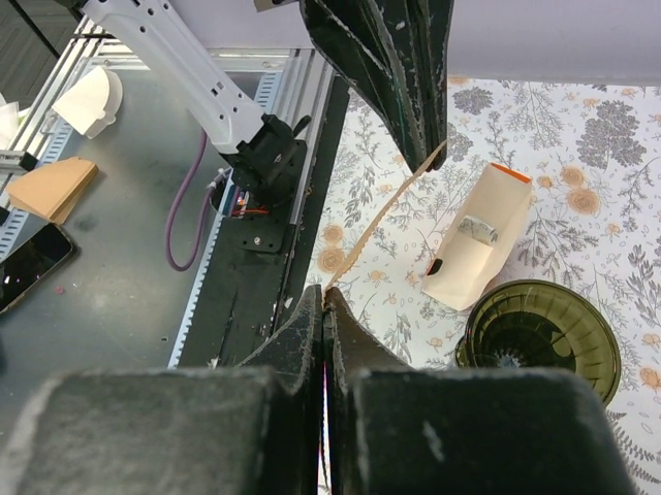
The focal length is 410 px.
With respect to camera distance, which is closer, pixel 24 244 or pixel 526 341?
pixel 526 341

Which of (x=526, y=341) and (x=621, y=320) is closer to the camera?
(x=526, y=341)

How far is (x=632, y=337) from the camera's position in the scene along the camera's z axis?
0.47 metres

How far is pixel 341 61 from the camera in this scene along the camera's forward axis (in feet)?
0.55

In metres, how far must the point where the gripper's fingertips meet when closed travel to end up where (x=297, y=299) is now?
0.41

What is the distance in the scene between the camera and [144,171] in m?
0.68

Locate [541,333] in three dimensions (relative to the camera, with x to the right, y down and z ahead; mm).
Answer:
(179, 71, 338)

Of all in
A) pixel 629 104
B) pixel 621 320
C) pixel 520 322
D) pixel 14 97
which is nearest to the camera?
pixel 520 322

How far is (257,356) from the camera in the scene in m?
0.09

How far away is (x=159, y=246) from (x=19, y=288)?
22.7 centimetres

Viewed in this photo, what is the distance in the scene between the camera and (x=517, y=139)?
1.987ft

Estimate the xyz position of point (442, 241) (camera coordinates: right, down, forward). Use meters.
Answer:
(0.146, -0.009, 0.517)

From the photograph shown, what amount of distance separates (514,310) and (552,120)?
16.37 inches

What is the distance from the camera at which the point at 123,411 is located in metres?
0.03

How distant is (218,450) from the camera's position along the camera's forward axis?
0.099ft

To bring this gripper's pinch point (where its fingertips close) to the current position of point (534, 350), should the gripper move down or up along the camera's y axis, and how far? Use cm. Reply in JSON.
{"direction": "down", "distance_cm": 7.0}

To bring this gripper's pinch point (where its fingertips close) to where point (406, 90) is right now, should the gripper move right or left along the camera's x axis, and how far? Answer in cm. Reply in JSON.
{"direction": "right", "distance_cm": 2.9}

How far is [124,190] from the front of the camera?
0.67 m

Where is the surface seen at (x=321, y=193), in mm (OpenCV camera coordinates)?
(-11, -85, 621)

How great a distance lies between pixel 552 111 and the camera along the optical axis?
0.62 m

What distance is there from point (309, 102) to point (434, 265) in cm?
37.1

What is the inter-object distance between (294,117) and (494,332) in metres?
0.49

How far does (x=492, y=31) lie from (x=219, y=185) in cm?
50.3

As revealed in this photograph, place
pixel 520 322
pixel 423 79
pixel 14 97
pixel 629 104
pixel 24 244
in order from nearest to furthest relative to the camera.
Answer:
pixel 423 79, pixel 520 322, pixel 629 104, pixel 24 244, pixel 14 97

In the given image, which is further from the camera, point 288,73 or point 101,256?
point 288,73

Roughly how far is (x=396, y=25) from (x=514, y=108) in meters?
0.59

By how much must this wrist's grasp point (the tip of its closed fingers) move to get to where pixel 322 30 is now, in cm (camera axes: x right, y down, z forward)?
(0.0, -10.9, 1.8)
